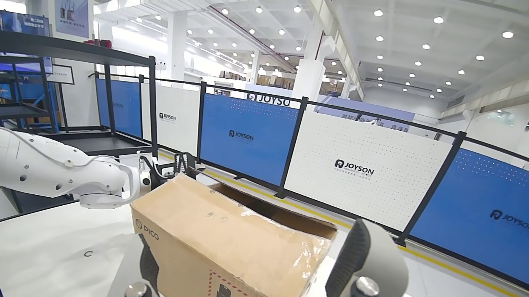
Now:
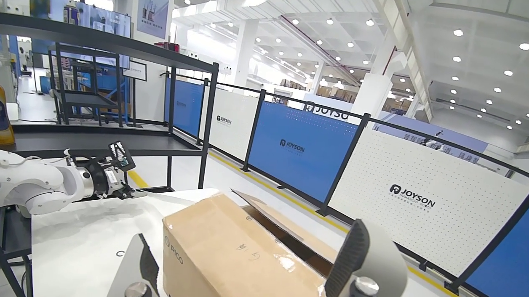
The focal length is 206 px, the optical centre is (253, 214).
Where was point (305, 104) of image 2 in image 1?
[247, 93]
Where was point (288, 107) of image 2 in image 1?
[231, 98]
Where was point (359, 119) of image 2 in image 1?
[298, 103]
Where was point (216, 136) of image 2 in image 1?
[162, 135]
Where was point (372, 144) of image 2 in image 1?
[314, 125]
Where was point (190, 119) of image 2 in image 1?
[129, 120]
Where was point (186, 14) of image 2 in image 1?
[108, 9]
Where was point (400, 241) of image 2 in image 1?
[350, 209]
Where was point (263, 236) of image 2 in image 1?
[228, 203]
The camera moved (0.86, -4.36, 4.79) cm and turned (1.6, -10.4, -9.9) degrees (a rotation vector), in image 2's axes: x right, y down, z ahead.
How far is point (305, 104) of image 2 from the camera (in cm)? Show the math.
In image 1: (247, 93)
Lens distortion: small
With the camera's turn undone = (247, 93) rotated by (-1.6, 10.4, 9.9) degrees = (305, 102)
Disparity in y = 102 − 104 = -2 px, too small to triangulate
Depth ≈ 245.9 cm
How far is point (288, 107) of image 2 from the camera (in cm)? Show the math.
In image 1: (231, 98)
Lens distortion: small
With the camera's turn undone = (231, 98) rotated by (-1.6, 10.4, 9.9) degrees = (288, 106)
Disparity in y = 106 − 107 = -1 px, too small to triangulate
Depth ≈ 262.7 cm
